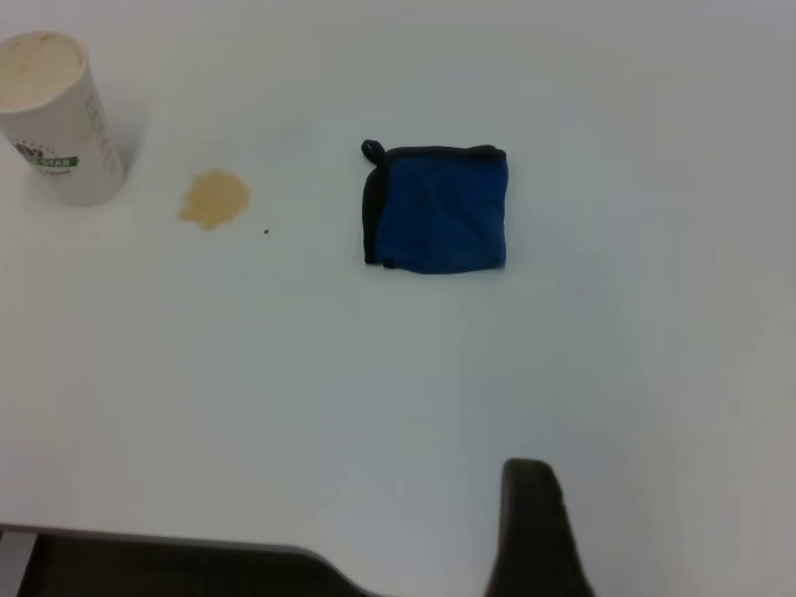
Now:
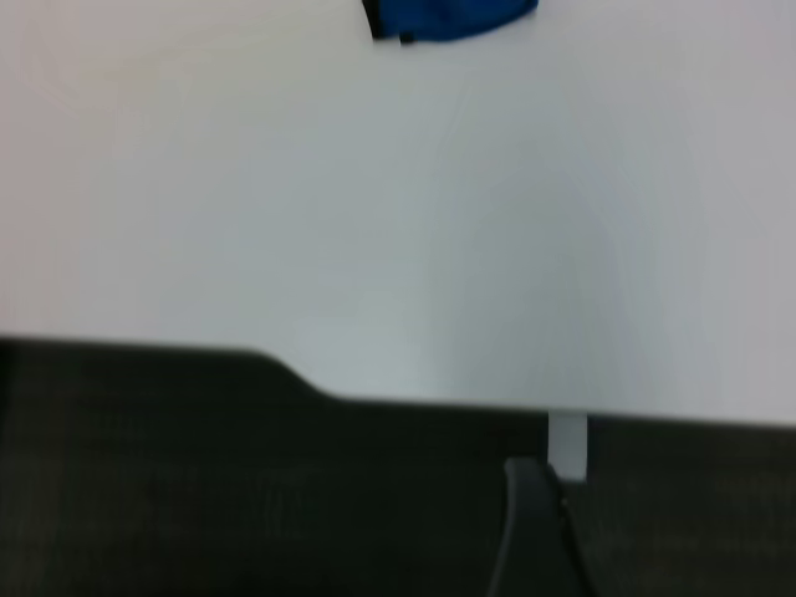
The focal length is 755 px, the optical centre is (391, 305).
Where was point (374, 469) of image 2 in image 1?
out of view
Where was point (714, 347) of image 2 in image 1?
[760, 547]
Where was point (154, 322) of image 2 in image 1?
[208, 513]
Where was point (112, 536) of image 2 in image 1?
out of view
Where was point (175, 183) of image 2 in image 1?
[238, 382]
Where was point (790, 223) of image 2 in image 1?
out of view
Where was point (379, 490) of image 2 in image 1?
out of view
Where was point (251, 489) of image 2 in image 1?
out of view
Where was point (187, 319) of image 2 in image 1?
[239, 510]
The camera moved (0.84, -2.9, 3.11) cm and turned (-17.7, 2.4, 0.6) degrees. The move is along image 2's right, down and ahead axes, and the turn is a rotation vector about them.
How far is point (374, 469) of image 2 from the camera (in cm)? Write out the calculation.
Same point in image 1: out of view, so can't triangulate
Depth: about 125.3 cm
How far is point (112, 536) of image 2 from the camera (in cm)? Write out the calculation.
Same point in image 1: out of view, so can't triangulate
Depth: about 125.8 cm
